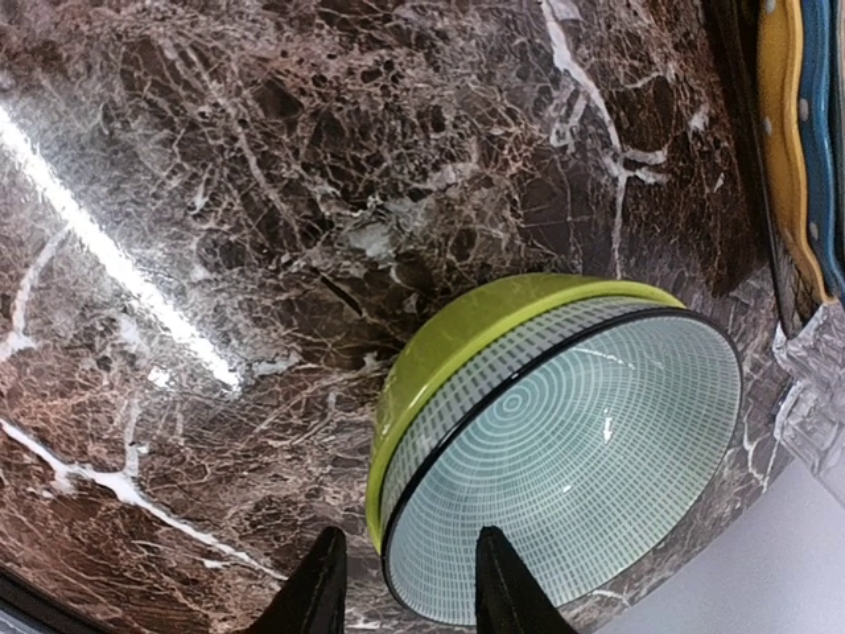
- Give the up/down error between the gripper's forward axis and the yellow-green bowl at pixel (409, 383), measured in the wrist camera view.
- 0.030 m up
